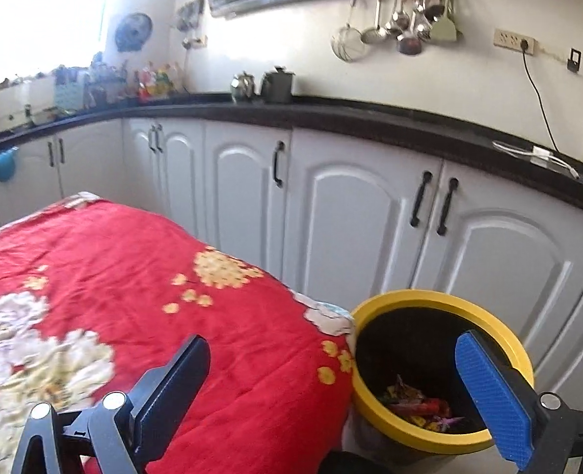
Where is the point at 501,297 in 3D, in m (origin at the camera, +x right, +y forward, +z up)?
(0.455, 0.536, -0.128)

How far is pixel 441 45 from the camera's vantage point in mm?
875

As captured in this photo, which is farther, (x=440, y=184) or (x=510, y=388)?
(x=440, y=184)

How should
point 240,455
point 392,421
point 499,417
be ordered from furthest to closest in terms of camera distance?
point 392,421 → point 240,455 → point 499,417

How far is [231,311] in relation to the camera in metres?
0.309

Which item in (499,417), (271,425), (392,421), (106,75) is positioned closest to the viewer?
(499,417)

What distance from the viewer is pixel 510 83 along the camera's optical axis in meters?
0.762

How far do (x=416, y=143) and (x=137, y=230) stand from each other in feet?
1.780

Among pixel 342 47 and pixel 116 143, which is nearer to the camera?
pixel 342 47

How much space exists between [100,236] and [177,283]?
20.7cm

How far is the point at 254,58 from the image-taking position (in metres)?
1.439

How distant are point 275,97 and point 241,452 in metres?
1.357

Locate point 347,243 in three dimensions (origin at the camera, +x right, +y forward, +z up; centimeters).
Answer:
(14.2, 76.5, -1.6)

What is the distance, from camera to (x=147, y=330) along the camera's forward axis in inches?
10.71

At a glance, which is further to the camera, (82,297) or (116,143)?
(116,143)

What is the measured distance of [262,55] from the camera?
4.599 ft

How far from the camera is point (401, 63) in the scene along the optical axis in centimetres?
100.7

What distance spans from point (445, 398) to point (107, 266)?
595 mm

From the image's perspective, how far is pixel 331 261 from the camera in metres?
0.820

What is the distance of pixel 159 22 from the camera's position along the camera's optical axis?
1701 millimetres

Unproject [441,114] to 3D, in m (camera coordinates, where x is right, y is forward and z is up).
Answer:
(0.555, 0.981, 0.477)

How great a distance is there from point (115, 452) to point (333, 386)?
23.0 cm

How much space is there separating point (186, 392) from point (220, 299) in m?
0.242
